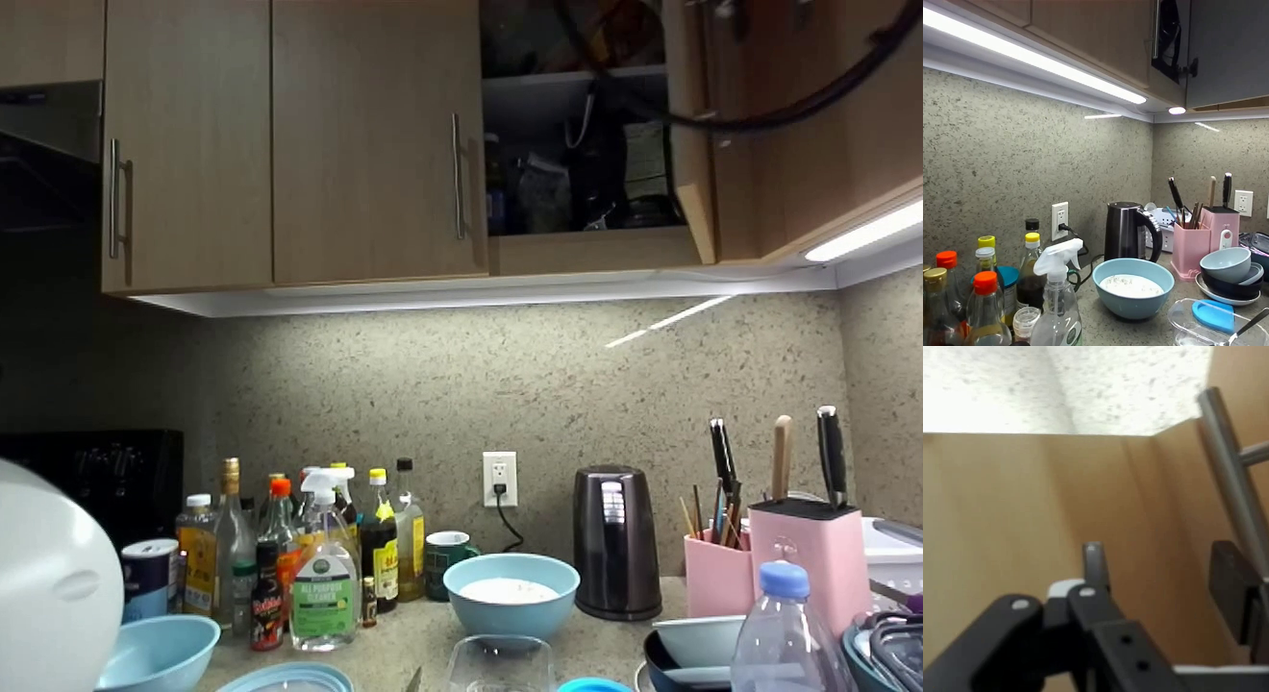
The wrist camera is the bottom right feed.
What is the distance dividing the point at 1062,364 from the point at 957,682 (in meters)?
0.97

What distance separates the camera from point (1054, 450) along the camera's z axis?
0.39 metres

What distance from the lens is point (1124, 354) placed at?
2.943ft

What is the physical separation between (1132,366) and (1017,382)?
0.23 metres

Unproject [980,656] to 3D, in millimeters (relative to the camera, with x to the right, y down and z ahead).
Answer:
(-25, 30, 96)

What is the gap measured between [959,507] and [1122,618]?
203 mm

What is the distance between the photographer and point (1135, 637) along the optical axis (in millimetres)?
98

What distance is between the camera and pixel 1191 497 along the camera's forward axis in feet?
1.79

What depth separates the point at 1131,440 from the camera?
1.701ft

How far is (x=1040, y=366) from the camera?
95.5 cm

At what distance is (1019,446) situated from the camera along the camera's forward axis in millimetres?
358

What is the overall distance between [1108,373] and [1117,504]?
0.55 m

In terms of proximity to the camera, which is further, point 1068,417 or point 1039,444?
point 1068,417

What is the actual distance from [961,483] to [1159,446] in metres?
0.32

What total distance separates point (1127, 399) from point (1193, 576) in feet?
1.60

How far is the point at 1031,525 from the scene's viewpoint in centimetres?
33.9

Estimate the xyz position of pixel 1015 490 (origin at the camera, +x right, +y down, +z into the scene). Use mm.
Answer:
(-61, -22, 338)

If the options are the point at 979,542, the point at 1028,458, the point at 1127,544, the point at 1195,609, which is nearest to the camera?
the point at 979,542

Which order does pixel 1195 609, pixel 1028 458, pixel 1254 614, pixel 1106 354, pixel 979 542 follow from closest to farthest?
1. pixel 1254 614
2. pixel 979 542
3. pixel 1028 458
4. pixel 1195 609
5. pixel 1106 354

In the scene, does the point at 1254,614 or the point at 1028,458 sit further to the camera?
the point at 1028,458

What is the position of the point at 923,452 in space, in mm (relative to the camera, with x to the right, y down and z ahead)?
(-111, -42, 282)

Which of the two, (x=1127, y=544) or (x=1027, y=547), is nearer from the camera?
(x=1027, y=547)

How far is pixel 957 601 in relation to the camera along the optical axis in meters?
0.27
